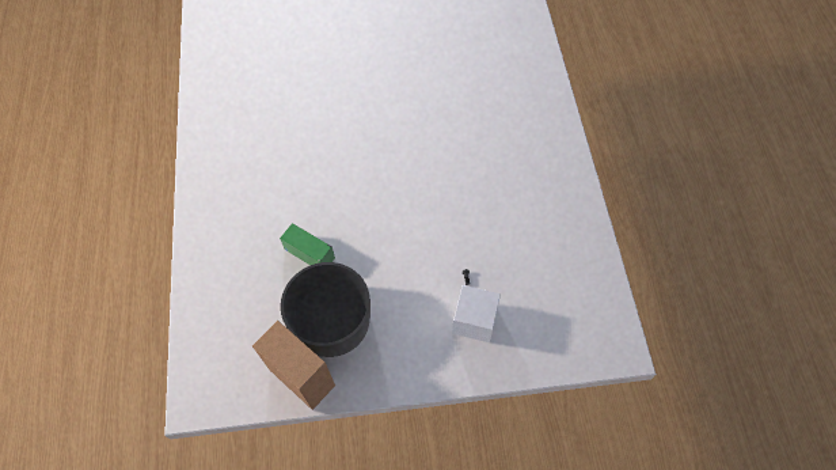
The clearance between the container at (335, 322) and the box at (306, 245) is 1.8 centimeters.
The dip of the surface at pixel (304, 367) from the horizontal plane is 0 degrees.
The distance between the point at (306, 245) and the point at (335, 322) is 13.8 centimeters.
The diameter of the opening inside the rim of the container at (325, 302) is 13.0 centimeters.
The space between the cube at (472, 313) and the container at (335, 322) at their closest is 13.0 centimeters.
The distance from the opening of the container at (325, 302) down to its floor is 7.0 centimeters.
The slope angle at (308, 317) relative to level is 0 degrees.
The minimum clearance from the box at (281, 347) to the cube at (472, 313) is 20.4 centimeters.
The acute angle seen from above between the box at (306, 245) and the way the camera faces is 56 degrees.
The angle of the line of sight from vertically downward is 28 degrees.
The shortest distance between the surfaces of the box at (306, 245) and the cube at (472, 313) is 22.6 centimeters.
